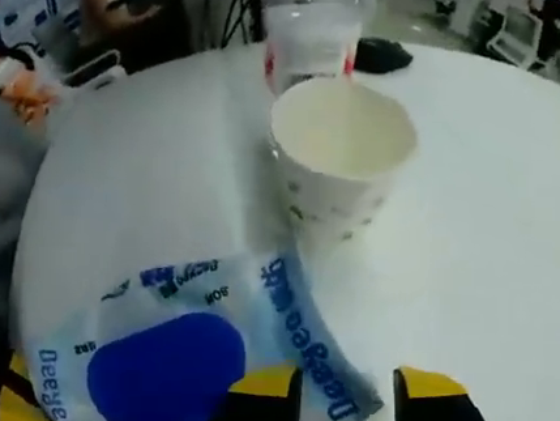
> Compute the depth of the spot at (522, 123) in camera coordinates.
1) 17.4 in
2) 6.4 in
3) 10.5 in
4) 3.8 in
3) 10.5 in
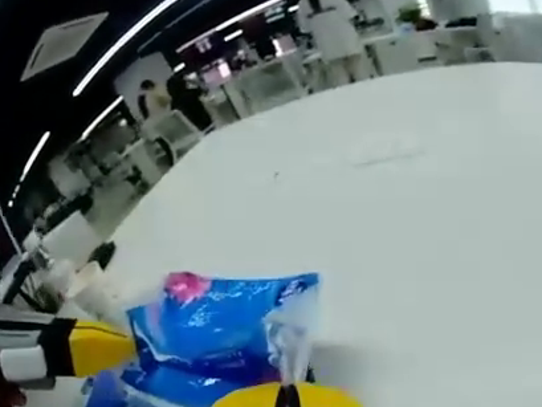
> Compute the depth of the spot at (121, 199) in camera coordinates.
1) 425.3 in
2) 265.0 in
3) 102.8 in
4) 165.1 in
4) 165.1 in
